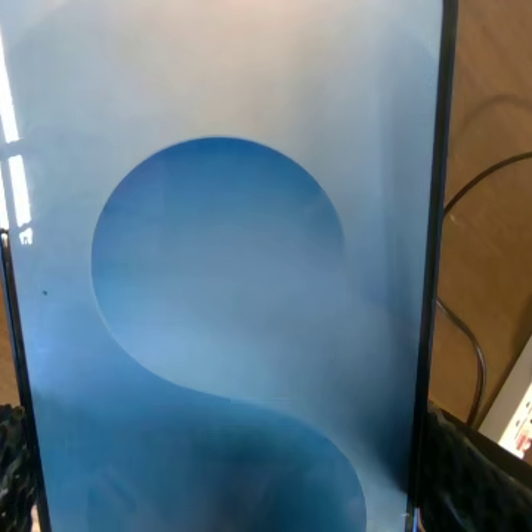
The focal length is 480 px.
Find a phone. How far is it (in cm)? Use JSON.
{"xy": [216, 132], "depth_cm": 8.0}
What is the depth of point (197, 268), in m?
0.09
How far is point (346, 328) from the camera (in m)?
0.09
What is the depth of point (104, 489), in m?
0.09
